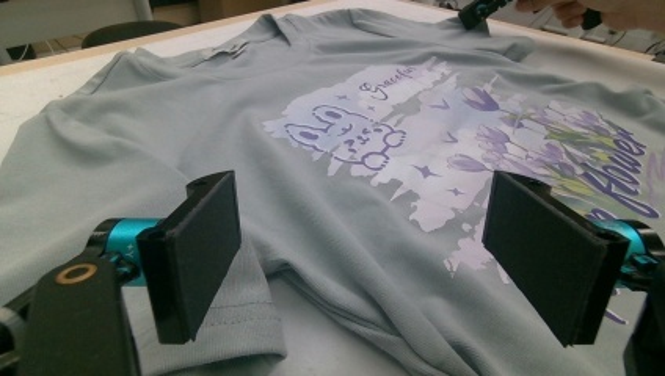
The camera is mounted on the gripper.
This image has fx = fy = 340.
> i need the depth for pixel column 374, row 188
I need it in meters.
0.190 meters
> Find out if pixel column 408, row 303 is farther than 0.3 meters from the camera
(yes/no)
No
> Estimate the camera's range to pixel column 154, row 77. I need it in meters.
0.262 meters
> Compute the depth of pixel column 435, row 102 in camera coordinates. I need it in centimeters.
27.0 centimeters
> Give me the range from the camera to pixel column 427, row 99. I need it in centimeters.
27.4 centimeters
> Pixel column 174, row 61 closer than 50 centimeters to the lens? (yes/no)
Yes
